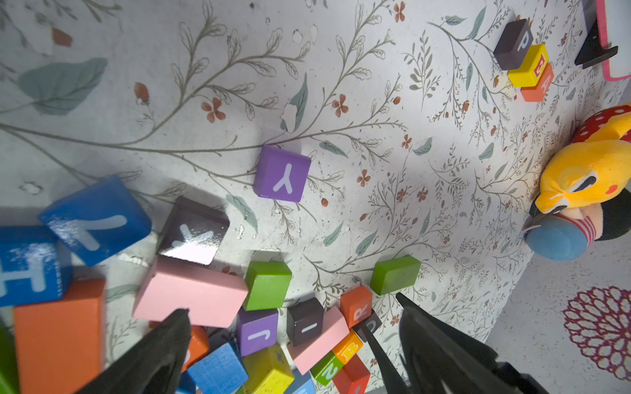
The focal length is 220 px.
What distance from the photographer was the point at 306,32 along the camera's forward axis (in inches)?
5.22

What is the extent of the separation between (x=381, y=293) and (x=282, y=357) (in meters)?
0.113

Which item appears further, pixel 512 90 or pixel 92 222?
pixel 512 90

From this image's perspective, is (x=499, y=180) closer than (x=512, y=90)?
No

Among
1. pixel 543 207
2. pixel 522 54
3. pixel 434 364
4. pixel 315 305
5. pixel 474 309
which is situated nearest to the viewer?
pixel 434 364

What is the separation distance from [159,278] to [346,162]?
0.143 meters

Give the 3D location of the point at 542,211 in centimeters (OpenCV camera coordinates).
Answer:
(42.5, 2.6, 38.5)

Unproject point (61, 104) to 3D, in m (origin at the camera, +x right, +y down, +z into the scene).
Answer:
(-0.103, -0.037, 0.095)

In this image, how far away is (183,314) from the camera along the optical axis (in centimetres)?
8.2

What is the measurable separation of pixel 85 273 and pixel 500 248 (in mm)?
563

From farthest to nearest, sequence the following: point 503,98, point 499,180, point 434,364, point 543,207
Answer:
1. point 543,207
2. point 499,180
3. point 503,98
4. point 434,364

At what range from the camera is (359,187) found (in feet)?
0.628

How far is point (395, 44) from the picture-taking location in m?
0.164

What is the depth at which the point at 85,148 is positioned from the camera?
103mm

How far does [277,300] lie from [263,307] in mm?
11

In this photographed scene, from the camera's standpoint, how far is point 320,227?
0.185m

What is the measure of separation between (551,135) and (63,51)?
0.567 meters

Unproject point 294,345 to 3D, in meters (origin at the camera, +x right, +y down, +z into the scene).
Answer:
(-0.005, 0.123, 0.192)

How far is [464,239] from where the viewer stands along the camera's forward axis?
1.053 feet

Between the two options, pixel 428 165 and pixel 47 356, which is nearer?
pixel 47 356

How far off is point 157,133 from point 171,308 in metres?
0.093

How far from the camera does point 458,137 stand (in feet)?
0.779

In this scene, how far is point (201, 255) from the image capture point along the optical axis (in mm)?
128
